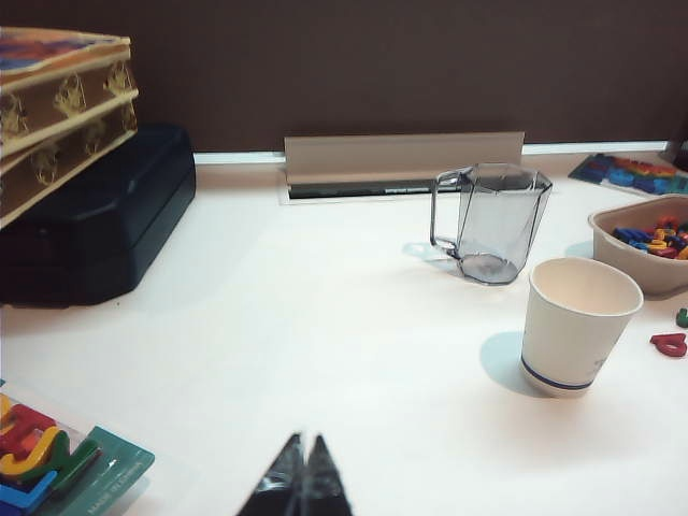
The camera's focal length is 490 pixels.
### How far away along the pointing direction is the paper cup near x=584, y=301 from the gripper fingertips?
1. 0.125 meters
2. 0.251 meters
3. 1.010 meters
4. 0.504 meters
2

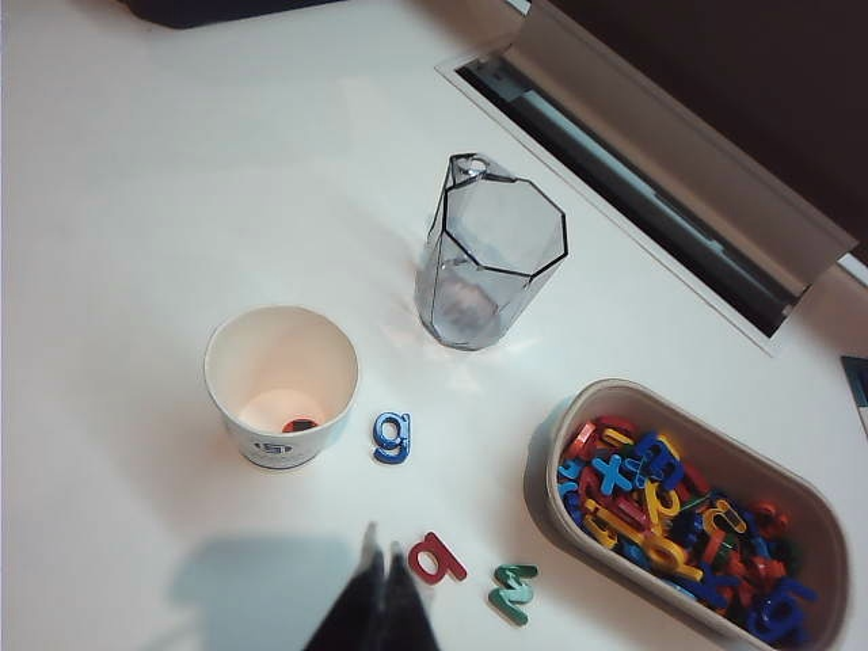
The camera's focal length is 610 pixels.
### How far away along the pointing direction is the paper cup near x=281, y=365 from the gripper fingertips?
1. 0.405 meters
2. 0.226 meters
2

